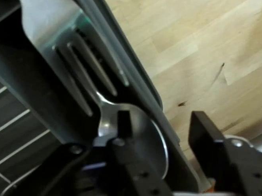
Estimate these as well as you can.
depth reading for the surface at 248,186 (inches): 4
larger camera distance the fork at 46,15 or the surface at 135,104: surface at 135,104
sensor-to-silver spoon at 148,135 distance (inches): 7
